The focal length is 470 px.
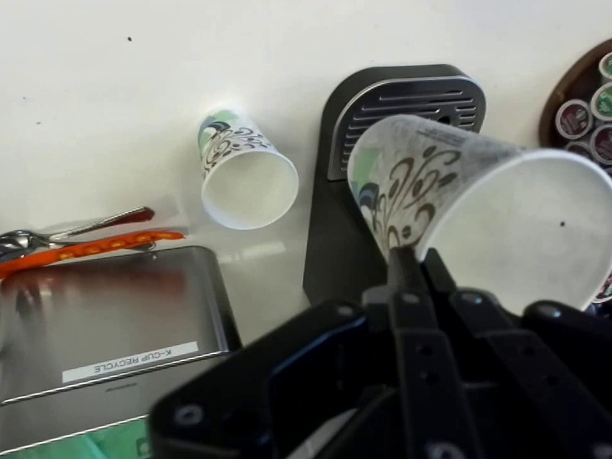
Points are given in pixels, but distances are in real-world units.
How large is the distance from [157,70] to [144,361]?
0.905 feet

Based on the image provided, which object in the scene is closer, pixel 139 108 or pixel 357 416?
pixel 357 416

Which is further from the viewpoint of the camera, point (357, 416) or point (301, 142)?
point (301, 142)

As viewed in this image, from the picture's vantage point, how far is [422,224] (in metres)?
0.165

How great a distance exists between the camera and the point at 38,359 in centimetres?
44.8

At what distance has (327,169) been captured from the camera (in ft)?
1.787

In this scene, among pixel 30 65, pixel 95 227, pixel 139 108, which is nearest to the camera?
pixel 30 65

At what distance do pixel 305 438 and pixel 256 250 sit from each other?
534mm

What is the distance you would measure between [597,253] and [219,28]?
1.215 feet

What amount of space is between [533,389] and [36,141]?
0.479m

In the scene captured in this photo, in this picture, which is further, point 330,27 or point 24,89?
point 330,27

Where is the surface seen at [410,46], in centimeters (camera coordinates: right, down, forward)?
(11.6, -20.1, 51.1)

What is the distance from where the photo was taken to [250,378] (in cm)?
9.5

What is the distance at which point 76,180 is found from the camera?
0.485m

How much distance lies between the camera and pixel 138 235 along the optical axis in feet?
1.776

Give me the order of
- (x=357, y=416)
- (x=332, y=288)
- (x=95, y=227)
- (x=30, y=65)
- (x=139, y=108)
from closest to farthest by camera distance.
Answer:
(x=357, y=416) → (x=30, y=65) → (x=139, y=108) → (x=95, y=227) → (x=332, y=288)

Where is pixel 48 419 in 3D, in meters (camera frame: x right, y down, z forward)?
(-0.218, 0.161, 0.408)

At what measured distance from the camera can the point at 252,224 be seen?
1.496ft

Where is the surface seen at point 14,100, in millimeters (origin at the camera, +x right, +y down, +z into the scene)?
(-252, -112, 419)

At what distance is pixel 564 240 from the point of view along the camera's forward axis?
201mm

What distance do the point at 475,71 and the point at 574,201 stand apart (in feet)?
1.399

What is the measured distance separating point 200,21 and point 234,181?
14.9 cm

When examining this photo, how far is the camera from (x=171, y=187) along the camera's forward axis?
529 mm
